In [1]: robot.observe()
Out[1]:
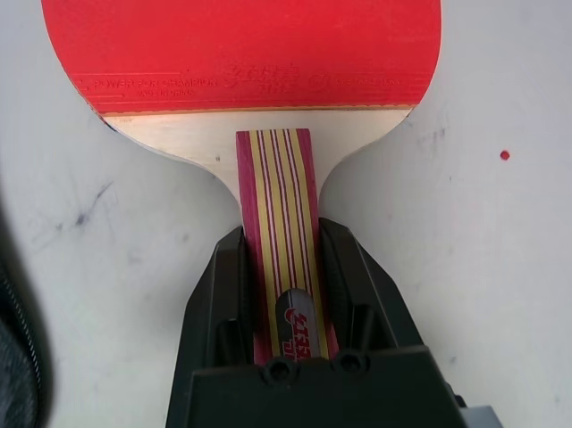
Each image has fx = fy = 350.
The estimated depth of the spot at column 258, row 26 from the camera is 12.4 cm.
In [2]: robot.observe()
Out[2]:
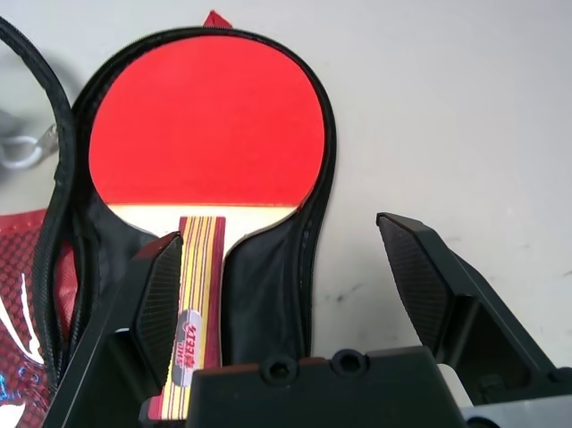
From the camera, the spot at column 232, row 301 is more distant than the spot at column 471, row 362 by 11.3 cm.
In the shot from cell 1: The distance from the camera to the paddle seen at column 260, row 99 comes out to 12.5 cm.
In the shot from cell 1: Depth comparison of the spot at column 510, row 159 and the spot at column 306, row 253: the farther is the spot at column 510, row 159.
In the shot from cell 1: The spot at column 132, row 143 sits 14.4 cm from the camera.
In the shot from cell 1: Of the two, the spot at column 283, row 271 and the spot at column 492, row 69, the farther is the spot at column 492, row 69.
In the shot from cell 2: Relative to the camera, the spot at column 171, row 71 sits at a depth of 23.9 cm.
